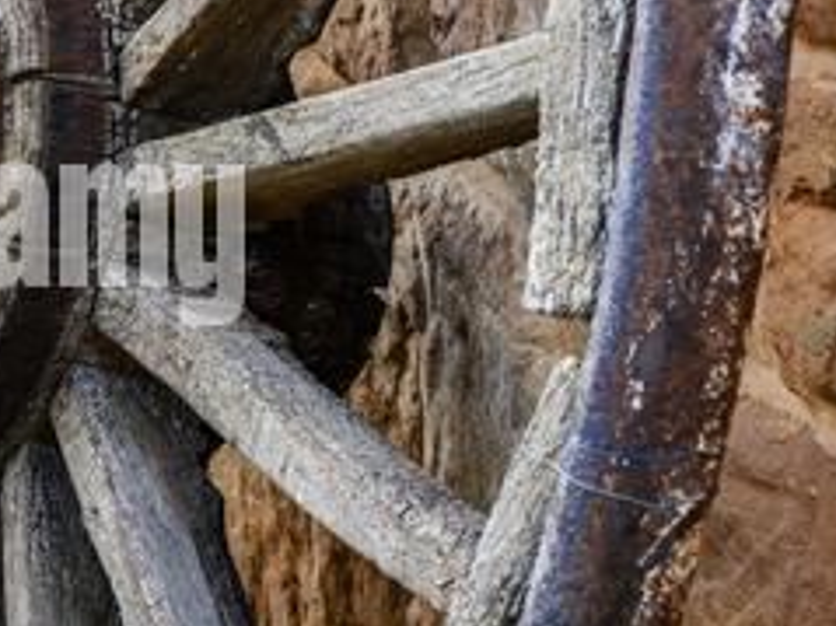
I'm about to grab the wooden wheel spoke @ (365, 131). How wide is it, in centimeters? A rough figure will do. 4 centimeters
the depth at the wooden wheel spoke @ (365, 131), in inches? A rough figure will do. 70 inches
